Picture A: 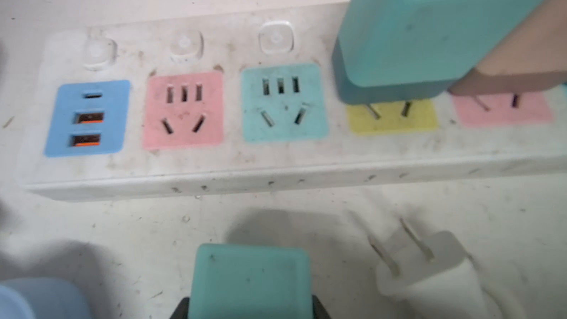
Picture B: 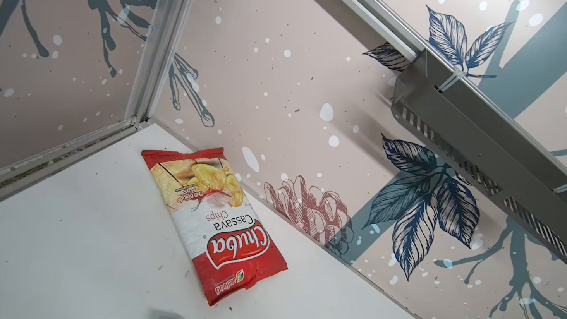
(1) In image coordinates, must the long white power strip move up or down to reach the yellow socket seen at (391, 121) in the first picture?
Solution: up
